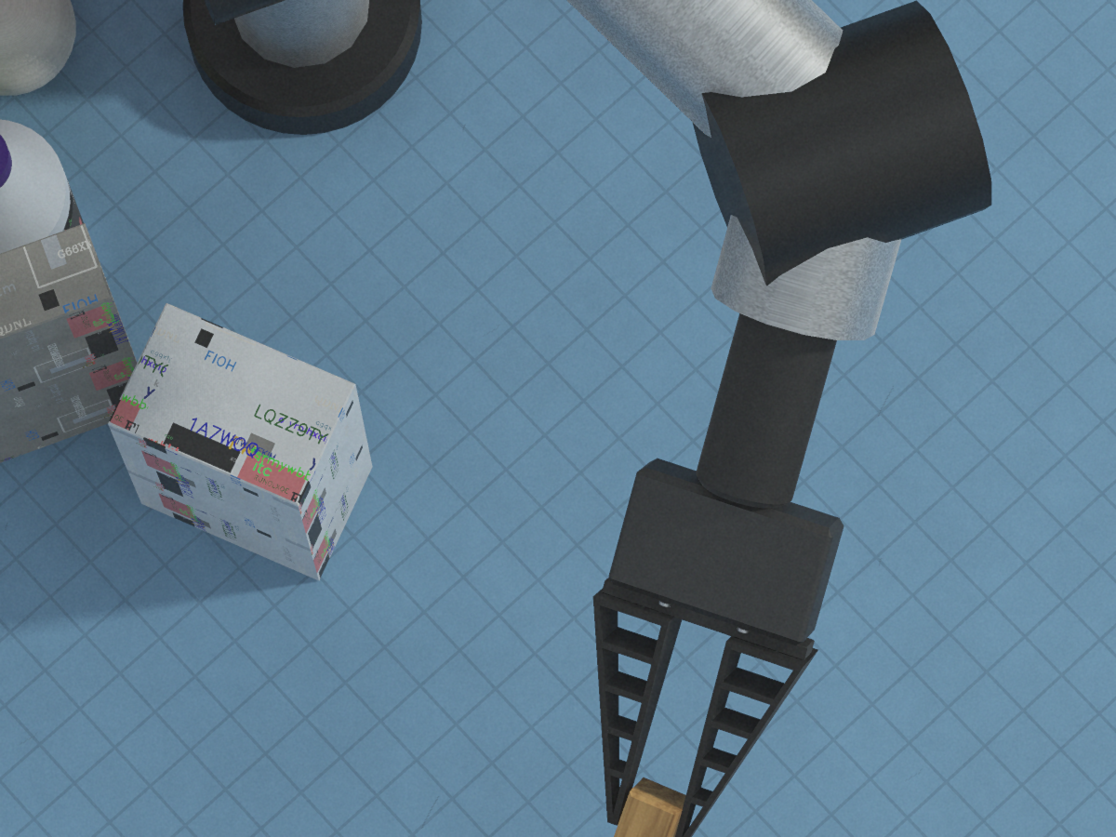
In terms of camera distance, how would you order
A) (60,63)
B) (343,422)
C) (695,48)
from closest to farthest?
(695,48), (343,422), (60,63)

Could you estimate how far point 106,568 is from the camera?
7.092 ft

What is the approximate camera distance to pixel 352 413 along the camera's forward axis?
2048 mm

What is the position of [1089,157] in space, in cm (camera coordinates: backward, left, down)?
(-220.9, -26.0, -12.8)

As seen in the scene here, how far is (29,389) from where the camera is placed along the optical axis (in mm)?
2080

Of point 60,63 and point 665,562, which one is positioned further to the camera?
point 60,63

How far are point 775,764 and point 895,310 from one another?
0.231m

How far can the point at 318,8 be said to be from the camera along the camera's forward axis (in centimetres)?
211.6

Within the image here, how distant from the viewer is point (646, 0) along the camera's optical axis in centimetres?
175.1

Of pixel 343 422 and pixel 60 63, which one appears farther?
pixel 60 63

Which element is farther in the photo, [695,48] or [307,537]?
[307,537]

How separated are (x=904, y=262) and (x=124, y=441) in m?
0.405

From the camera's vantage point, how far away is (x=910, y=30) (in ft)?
5.787

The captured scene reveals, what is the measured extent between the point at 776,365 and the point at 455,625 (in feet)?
1.319

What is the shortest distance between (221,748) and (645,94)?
38.3 cm

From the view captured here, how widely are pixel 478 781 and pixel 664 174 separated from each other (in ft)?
1.028

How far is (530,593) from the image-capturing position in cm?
215.7

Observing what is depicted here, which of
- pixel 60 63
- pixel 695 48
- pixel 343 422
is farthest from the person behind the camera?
pixel 60 63

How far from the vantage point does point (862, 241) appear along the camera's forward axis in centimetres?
177.0

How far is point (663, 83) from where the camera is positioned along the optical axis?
1773 millimetres

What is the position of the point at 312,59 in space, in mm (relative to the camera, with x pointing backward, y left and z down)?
(-2179, 119, -173)

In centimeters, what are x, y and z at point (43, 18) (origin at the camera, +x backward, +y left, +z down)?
(-217.0, 24.7, -19.2)

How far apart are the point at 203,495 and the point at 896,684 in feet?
1.123
